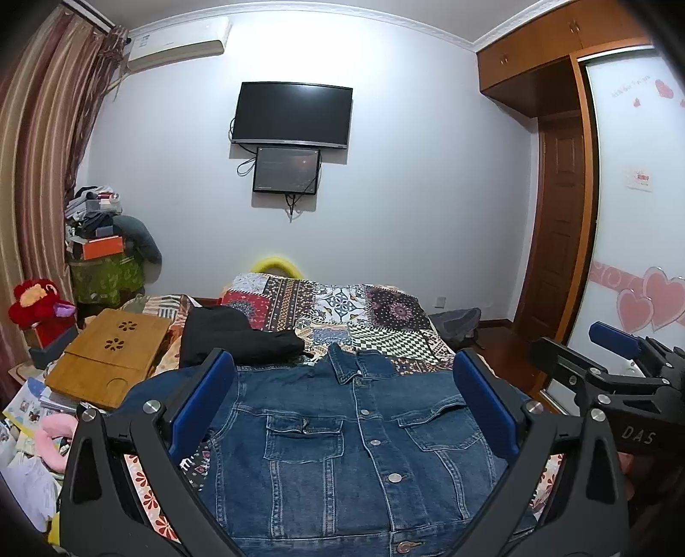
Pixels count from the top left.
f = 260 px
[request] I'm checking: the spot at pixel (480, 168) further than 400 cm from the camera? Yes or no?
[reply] No.
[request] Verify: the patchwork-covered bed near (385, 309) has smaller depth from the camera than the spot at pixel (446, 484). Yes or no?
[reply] No.
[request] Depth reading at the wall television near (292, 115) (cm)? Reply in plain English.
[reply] Approximately 138 cm.
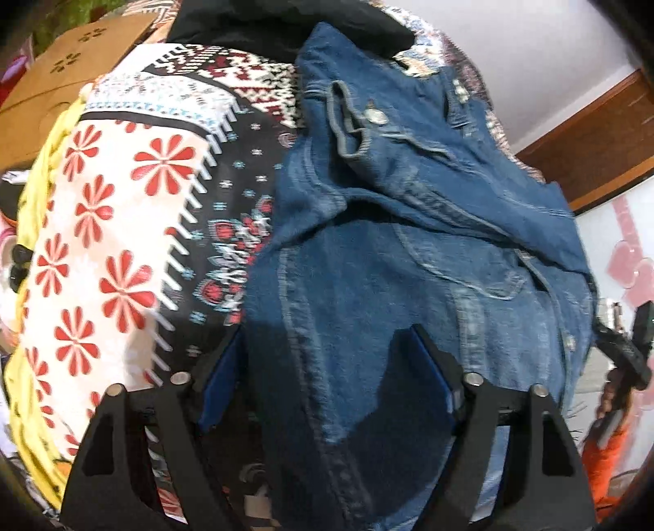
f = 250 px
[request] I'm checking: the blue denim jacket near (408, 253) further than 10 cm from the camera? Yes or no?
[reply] Yes.
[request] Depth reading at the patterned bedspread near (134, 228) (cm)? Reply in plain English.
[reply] Approximately 10 cm.
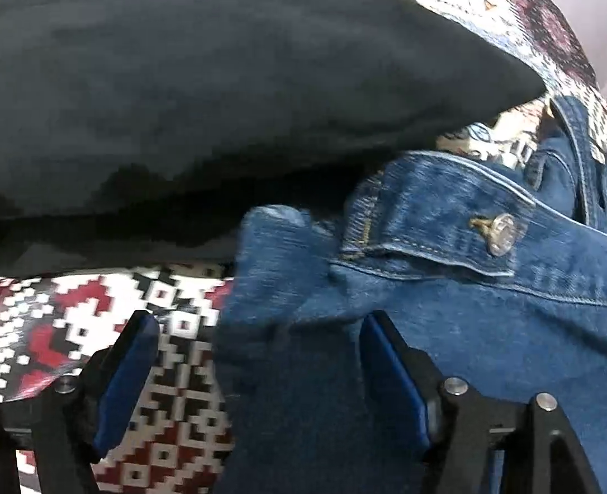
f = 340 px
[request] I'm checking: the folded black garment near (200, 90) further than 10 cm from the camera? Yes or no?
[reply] No.
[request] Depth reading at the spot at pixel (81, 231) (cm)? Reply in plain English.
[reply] Approximately 10 cm.
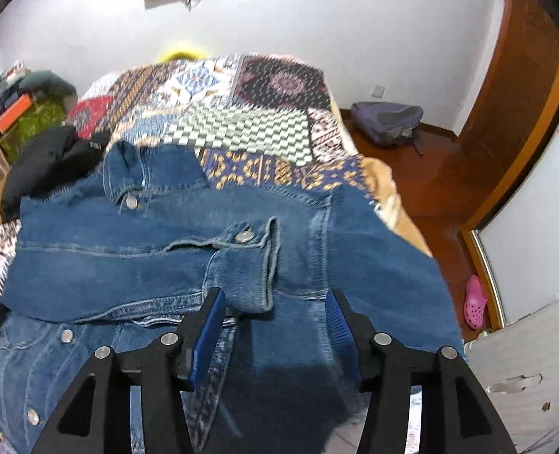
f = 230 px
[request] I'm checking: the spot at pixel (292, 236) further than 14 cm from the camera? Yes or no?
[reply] Yes.
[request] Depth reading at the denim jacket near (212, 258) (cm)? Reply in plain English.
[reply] Approximately 18 cm.
